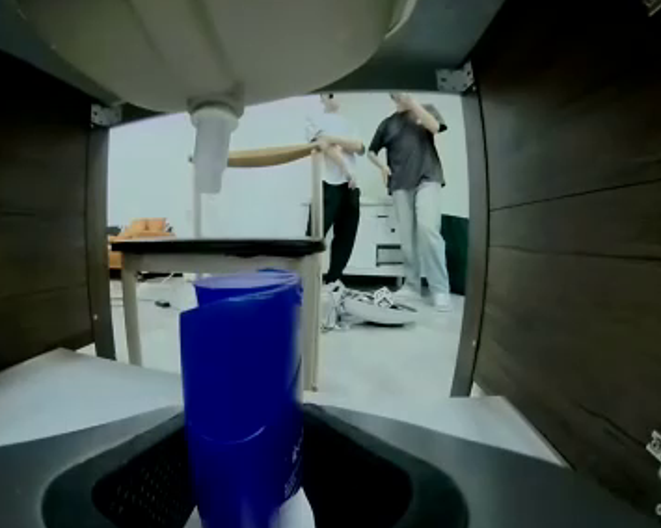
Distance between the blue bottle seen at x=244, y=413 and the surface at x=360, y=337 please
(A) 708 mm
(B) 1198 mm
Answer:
B
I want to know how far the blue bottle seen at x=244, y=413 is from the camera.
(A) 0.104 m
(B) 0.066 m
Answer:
B
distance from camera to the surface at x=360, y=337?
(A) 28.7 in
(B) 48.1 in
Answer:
B
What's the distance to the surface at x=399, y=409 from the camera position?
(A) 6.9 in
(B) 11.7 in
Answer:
B
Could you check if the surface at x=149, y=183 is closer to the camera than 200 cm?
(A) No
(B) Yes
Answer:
A
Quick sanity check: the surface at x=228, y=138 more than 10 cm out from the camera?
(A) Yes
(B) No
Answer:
A
